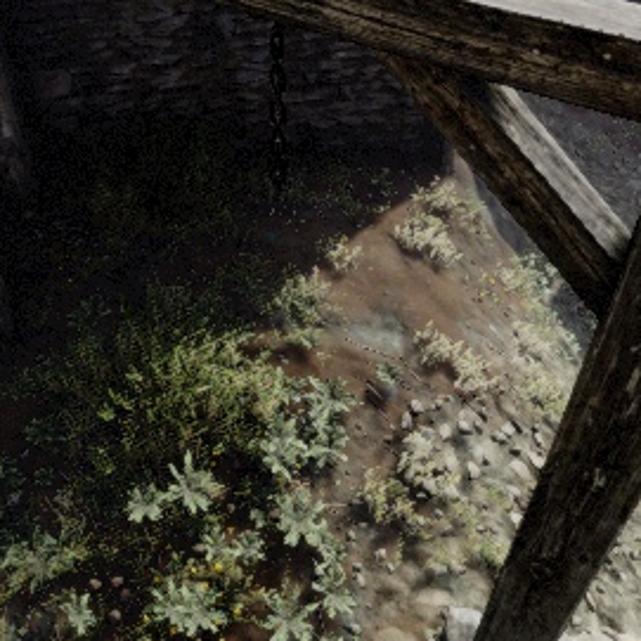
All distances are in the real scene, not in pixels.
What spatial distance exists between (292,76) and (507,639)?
6221mm

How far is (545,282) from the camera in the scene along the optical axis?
9940 millimetres

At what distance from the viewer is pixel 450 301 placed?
7.93 meters

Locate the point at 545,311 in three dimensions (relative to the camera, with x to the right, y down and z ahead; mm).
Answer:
(2731, -182, 9275)

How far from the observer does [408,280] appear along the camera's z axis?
7725 mm

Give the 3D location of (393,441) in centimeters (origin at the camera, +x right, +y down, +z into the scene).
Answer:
(60, 91, 642)

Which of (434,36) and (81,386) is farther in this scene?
(81,386)

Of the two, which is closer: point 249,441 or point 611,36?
point 611,36

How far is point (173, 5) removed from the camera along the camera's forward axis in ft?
23.4

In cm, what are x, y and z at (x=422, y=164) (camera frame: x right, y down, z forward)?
(128, -199, 925)

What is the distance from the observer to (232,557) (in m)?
5.49

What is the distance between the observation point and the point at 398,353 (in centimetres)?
708

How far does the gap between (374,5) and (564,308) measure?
27.9ft

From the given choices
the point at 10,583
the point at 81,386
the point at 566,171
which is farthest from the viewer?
the point at 81,386

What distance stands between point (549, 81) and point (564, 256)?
0.53 m

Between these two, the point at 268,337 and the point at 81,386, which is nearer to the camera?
the point at 81,386

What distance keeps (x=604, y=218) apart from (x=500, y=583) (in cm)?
173

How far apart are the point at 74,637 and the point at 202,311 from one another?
9.30 ft

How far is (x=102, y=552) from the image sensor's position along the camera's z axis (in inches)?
220

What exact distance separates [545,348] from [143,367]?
4402 millimetres

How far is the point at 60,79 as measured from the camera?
24.1 ft

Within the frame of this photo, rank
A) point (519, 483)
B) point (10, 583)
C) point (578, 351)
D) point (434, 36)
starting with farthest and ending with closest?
point (578, 351) → point (519, 483) → point (10, 583) → point (434, 36)

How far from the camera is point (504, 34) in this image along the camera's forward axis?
1.64 metres
